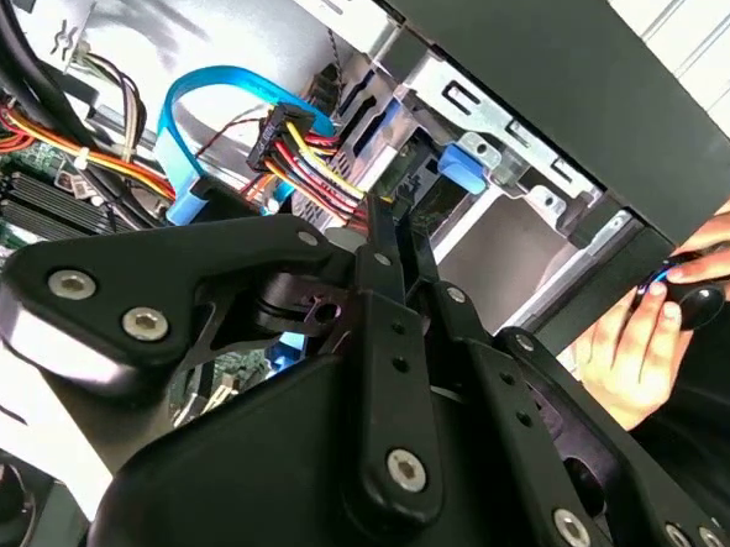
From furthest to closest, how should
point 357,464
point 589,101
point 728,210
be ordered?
point 728,210 > point 589,101 > point 357,464

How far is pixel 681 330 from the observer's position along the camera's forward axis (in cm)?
39.7

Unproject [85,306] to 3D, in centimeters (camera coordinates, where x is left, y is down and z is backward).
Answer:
(3.9, 0.5, -6.6)

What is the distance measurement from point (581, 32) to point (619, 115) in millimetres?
30

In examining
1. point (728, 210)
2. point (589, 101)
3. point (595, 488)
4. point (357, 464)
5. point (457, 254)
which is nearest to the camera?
point (357, 464)

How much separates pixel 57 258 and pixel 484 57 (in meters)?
0.115

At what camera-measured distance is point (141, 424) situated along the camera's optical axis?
2.74 inches

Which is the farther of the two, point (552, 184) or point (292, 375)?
point (552, 184)

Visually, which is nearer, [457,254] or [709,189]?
[709,189]

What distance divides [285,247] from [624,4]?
1.029ft

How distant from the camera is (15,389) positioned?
7.1 centimetres

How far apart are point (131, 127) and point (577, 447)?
0.749 feet

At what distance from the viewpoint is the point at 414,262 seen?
14.2cm

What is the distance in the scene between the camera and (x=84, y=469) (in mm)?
66

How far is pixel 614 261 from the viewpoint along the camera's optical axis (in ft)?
0.591

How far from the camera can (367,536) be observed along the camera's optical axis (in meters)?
0.061

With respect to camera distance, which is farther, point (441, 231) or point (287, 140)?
point (441, 231)

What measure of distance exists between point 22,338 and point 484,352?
0.079 metres

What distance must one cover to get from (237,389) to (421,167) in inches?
11.46

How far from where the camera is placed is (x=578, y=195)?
0.568 feet

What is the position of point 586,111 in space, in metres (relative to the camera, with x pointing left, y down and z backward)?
(-0.066, -0.048, -0.146)

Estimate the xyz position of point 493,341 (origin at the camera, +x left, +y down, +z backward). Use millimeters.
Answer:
(-31, 17, -120)

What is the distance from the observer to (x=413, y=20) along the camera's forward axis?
125mm
